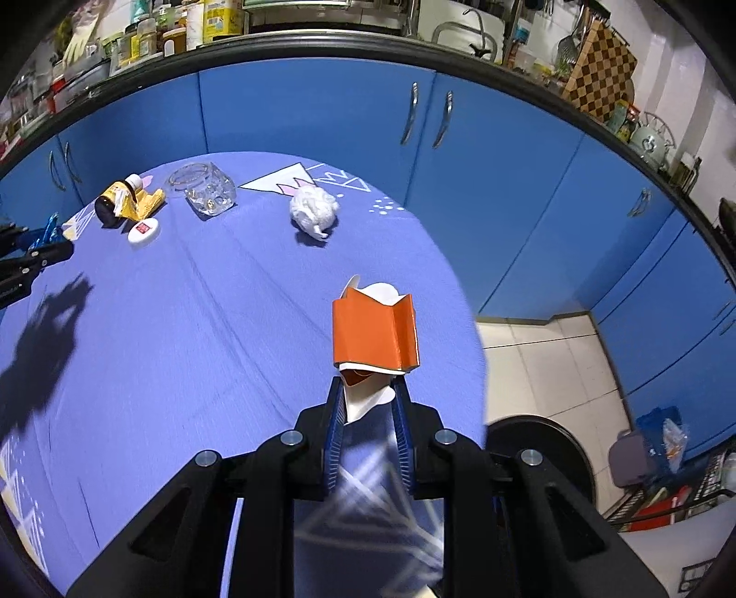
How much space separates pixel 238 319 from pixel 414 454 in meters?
0.16

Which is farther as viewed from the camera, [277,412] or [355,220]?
[355,220]

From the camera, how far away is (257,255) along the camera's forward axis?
22.7 centimetres

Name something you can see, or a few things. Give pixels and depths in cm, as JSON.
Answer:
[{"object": "orange carton", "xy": [375, 336], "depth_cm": 11.0}, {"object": "table", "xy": [207, 322], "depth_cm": 18.3}]

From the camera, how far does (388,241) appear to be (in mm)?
258

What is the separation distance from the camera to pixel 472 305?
0.90 m

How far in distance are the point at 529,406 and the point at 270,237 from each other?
938 millimetres

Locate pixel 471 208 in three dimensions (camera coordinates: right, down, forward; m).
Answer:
(0.227, -0.227, 0.563)

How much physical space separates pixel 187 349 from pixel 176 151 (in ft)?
1.39

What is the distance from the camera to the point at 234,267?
0.22 meters

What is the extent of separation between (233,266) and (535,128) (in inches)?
22.46

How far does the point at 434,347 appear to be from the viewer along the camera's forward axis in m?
0.20

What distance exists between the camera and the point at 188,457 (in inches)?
5.07

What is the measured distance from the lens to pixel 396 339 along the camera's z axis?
111mm

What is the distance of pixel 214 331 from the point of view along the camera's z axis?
0.592 ft

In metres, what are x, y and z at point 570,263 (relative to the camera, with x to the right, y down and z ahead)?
(0.669, -0.159, 0.750)

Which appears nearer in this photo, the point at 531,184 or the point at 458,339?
the point at 458,339
